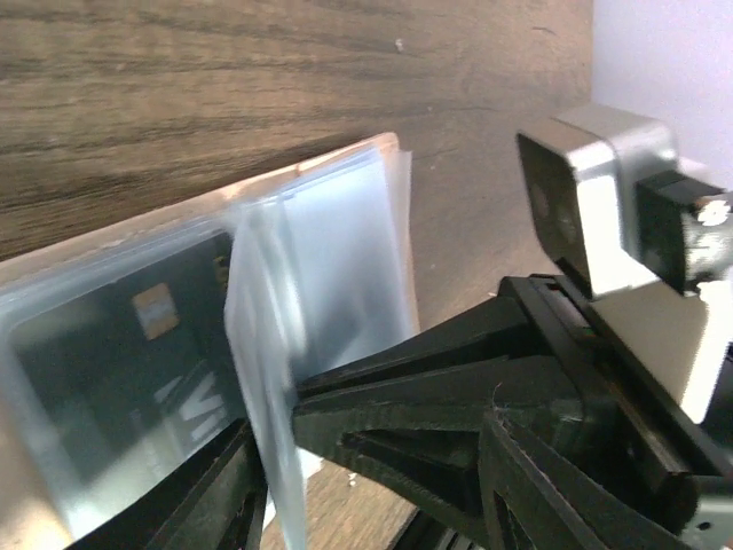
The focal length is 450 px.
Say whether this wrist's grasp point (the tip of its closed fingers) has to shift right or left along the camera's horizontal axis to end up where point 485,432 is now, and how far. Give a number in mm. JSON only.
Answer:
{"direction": "right", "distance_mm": 22}

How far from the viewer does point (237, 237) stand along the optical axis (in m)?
0.119

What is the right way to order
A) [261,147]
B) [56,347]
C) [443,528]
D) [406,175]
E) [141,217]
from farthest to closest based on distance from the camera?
[443,528] → [406,175] → [261,147] → [141,217] → [56,347]

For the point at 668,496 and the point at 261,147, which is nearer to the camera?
the point at 668,496

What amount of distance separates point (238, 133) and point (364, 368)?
0.256 ft

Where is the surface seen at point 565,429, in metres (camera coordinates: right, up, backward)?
(0.048, -0.037, -0.110)

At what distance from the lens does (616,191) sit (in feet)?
0.315

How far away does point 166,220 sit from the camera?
10.9cm

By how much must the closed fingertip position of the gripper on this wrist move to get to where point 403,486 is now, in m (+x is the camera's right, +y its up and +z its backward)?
(0.009, -0.027, -0.039)

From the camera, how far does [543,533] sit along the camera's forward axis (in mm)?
62

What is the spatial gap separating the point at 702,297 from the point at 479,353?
62mm

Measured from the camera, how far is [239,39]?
0.408ft

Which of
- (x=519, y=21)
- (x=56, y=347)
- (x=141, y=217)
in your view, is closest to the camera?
(x=56, y=347)

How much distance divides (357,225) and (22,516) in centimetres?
11.7

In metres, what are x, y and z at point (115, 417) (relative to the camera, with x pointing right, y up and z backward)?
(-0.054, -0.029, -0.095)

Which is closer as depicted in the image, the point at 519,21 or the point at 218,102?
the point at 218,102

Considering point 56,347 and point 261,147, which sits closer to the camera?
point 56,347

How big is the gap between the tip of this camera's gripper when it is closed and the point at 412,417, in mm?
28

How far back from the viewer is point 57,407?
8.6cm

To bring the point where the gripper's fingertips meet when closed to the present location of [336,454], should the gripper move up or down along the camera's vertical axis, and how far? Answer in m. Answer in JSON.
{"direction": "down", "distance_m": 0.018}

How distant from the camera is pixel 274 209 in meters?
0.132

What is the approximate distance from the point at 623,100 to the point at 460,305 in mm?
455

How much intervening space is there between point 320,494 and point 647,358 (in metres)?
0.123

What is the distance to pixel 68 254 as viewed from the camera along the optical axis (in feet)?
0.300

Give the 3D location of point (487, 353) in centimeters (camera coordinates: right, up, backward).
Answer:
(3.7, -2.3, -14.1)

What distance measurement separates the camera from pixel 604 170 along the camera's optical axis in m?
0.094
